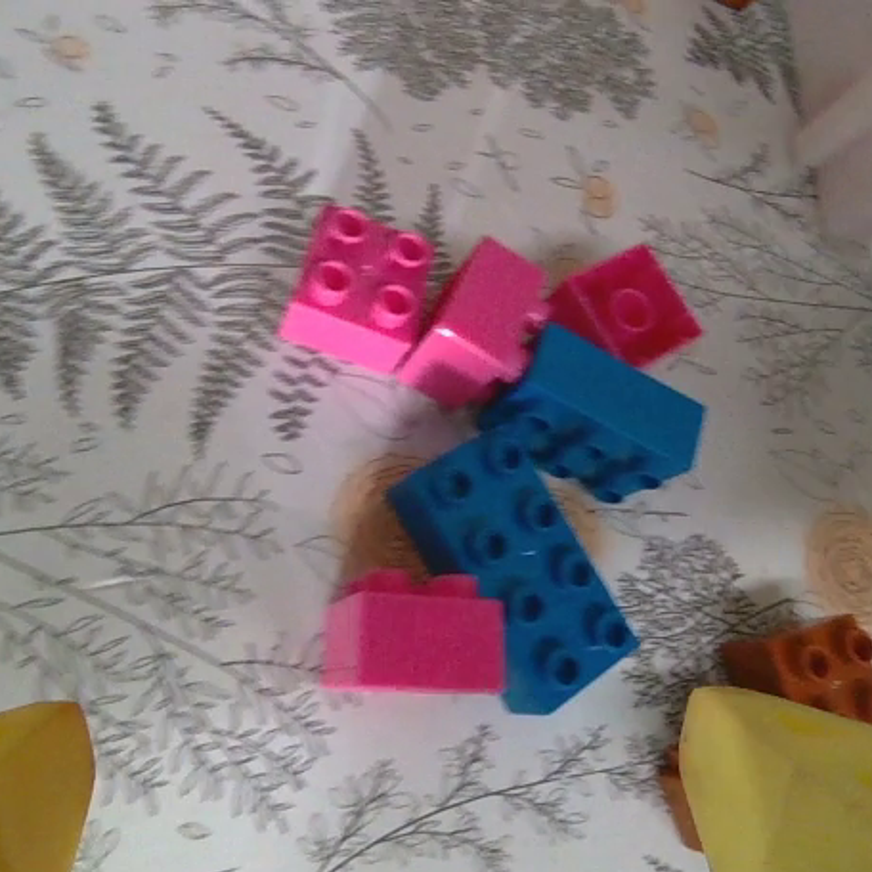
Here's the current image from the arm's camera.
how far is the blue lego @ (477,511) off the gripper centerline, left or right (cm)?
2.3 cm right.
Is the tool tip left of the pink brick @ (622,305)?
Yes.
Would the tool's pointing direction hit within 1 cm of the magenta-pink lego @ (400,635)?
No.
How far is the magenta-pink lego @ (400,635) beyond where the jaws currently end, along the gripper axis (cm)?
5.0 cm.
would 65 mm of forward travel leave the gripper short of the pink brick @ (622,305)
Yes.
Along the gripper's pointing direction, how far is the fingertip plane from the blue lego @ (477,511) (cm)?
8.4 cm.
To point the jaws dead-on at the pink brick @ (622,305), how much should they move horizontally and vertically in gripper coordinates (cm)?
6.8 cm right, 2.0 cm up.
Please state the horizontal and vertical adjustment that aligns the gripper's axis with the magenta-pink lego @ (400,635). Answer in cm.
0.4 cm right, 2.6 cm down.
